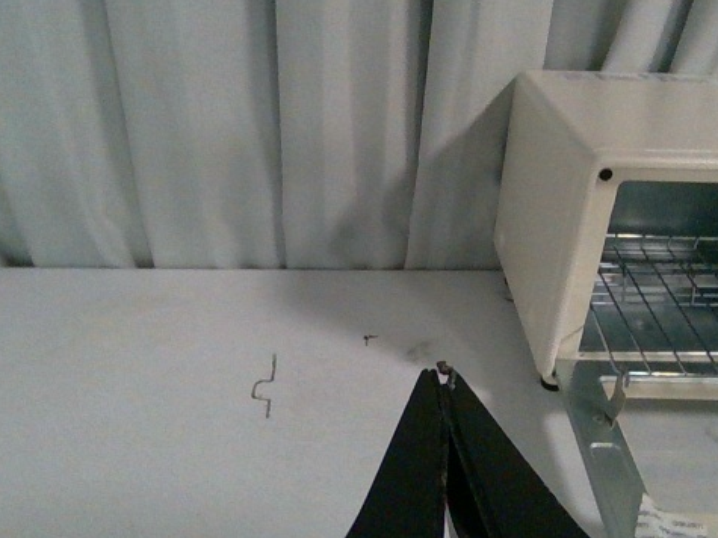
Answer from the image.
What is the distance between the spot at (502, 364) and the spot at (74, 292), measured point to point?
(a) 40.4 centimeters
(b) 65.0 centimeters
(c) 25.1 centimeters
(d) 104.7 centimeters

a

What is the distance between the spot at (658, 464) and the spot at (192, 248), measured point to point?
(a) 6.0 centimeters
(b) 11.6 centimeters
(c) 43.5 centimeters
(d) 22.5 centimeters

c

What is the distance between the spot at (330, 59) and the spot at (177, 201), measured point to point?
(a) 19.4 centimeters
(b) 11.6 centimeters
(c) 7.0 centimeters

a

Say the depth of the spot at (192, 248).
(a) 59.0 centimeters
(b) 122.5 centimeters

a

